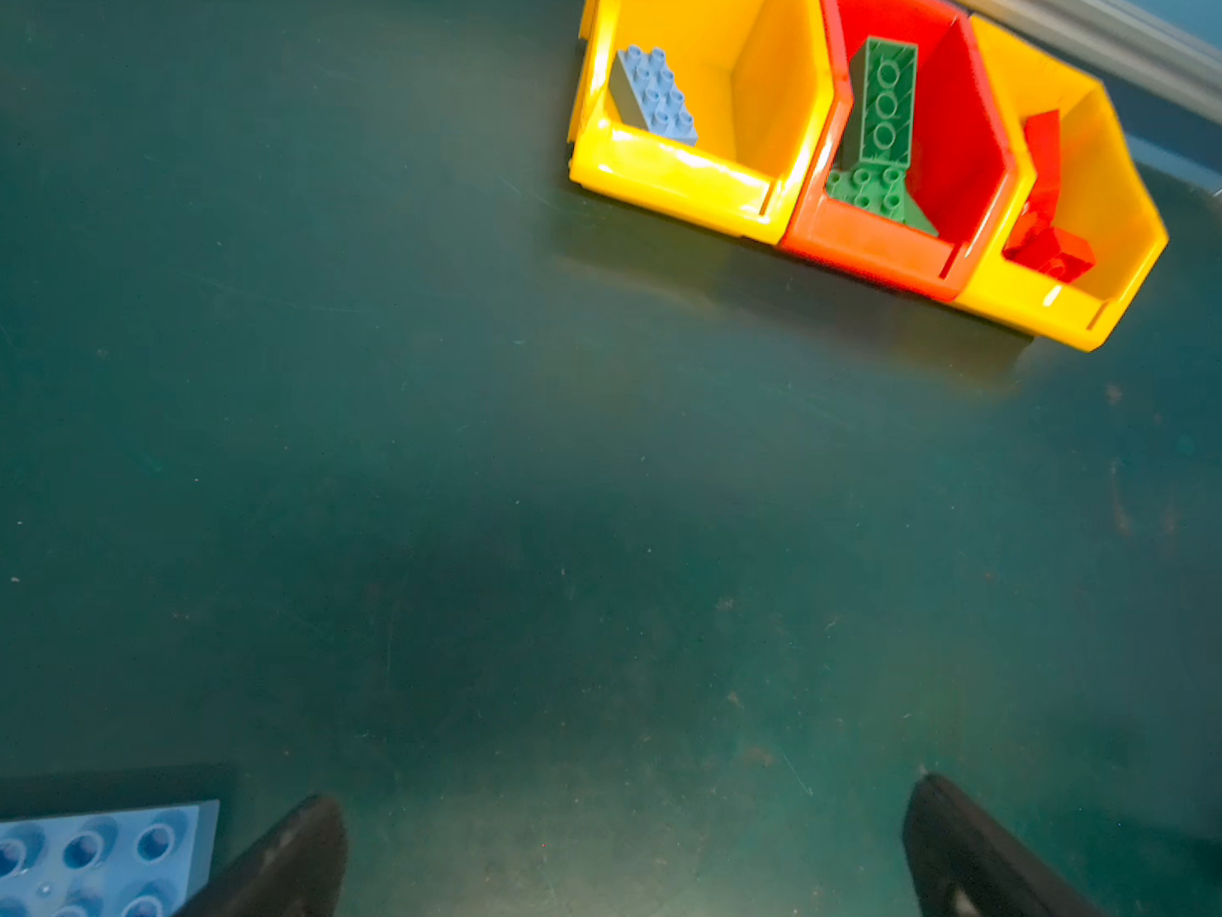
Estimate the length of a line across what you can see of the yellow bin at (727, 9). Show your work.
Real size ≈ 12.8 cm
Opposite edges: (582, 73), (831, 101)
Apparent size = √((831 - 582)² + (101 - 73)²) = 251 px
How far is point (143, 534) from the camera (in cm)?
19.1
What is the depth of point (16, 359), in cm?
19.6
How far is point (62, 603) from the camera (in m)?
0.178
